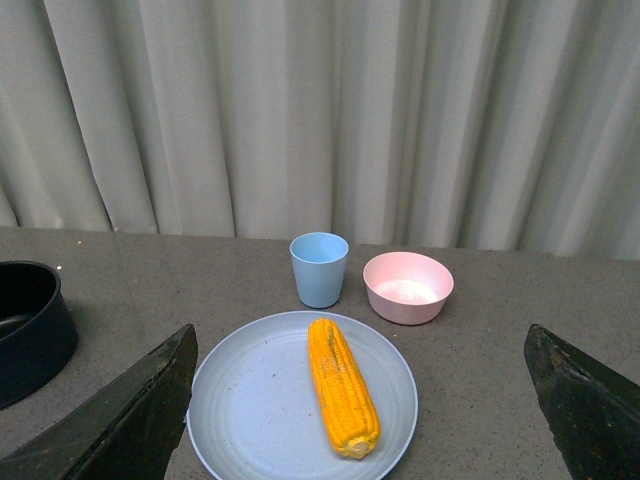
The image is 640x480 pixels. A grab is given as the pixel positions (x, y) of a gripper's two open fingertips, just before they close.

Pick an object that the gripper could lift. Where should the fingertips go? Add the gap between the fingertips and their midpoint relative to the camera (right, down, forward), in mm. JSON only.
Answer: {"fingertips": [[288, 279], [352, 274]], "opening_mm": 84, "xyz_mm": [1, 42, 519]}

